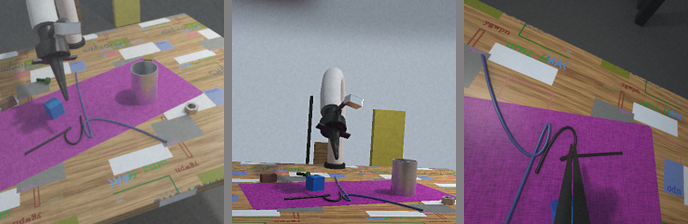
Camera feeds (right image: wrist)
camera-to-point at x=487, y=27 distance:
27.1 cm
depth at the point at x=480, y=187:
19.3 cm
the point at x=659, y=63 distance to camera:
147.2 cm
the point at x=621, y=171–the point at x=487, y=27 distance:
42.3 cm
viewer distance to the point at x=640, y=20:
150.2 cm
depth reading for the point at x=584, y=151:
25.9 cm
